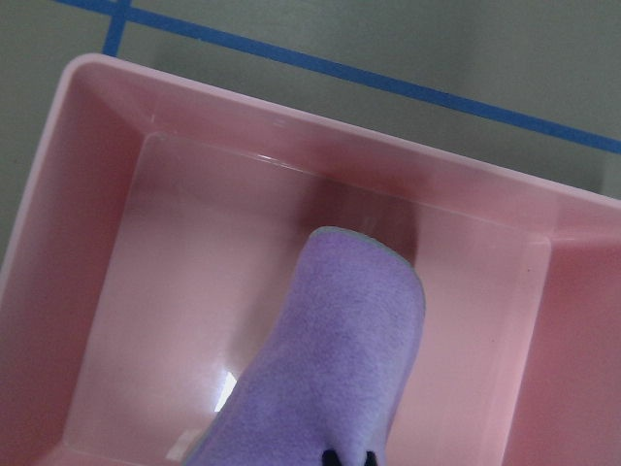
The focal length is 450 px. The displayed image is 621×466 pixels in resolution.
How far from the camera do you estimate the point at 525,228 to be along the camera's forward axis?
12.64 inches

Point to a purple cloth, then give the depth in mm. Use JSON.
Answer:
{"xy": [330, 369], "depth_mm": 199}

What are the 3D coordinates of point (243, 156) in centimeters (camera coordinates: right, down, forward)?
(-4.8, -5.2, 31.1)

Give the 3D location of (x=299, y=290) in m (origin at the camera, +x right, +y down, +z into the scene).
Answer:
(-0.006, 0.031, 0.232)

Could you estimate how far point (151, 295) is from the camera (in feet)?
1.000

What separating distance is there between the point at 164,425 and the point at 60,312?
107mm

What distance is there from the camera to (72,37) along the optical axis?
0.308 meters

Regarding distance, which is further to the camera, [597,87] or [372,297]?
[597,87]

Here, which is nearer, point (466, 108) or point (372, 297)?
point (372, 297)

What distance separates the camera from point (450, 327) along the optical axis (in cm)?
31.9

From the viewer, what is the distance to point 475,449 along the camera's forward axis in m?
0.318

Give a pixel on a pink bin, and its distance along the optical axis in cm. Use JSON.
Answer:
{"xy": [88, 194], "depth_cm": 25.2}

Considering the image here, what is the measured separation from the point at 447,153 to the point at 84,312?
0.782 feet

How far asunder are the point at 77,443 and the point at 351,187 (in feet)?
0.831

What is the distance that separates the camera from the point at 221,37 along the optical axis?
1.035 ft

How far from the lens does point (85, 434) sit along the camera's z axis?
29.9cm

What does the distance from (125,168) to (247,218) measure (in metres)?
0.085

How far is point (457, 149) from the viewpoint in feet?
1.071

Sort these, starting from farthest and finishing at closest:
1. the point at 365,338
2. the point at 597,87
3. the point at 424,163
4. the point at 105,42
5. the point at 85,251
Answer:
the point at 597,87, the point at 105,42, the point at 85,251, the point at 424,163, the point at 365,338
